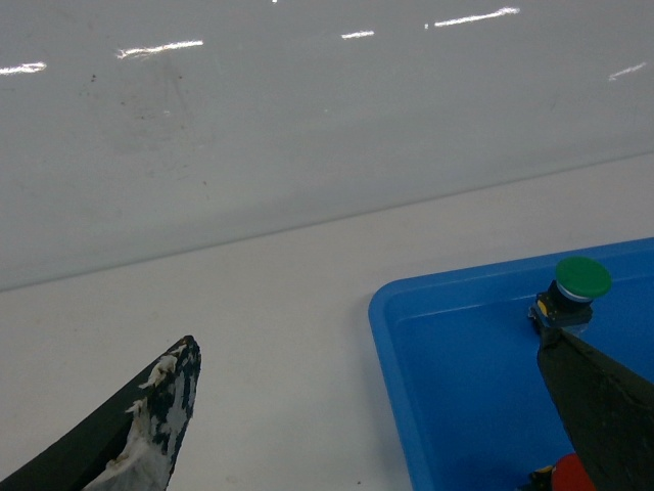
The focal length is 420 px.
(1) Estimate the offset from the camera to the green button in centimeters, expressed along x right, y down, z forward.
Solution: (17.8, 1.4, 30.0)
